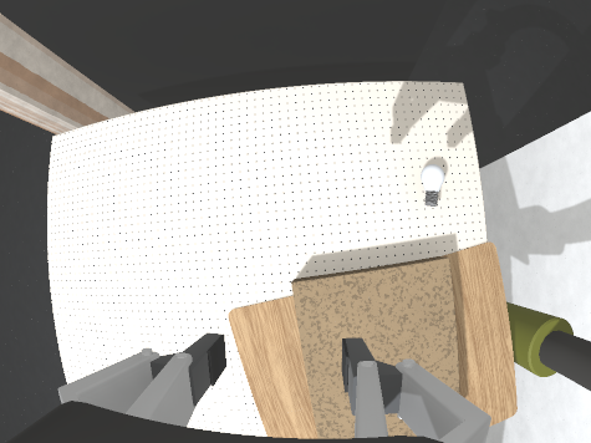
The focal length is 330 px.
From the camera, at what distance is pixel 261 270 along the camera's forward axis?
39.7 centimetres

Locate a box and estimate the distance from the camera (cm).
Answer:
[386,322], 33.7 cm

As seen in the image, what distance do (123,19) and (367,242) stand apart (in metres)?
0.50

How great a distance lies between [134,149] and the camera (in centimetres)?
42.7

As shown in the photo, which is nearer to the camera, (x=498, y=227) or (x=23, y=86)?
(x=23, y=86)

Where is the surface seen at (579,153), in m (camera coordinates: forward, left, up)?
(0.502, -0.602, 0.151)

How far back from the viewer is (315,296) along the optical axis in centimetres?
34.6

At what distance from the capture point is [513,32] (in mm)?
1259

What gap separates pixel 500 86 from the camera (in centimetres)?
124.8

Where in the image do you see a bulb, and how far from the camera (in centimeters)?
(432,183), 36.0 centimeters

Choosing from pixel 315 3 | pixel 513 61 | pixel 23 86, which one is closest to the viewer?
pixel 315 3

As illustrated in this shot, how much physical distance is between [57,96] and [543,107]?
2015 millimetres

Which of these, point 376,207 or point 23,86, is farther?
point 23,86

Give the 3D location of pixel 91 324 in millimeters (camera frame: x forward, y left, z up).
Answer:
(416, 313, -152)

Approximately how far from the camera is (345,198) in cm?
39.4

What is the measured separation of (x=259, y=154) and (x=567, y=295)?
741 mm

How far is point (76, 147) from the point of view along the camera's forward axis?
0.44 meters

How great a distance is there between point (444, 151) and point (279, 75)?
42.3 centimetres

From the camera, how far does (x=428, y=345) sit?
330mm
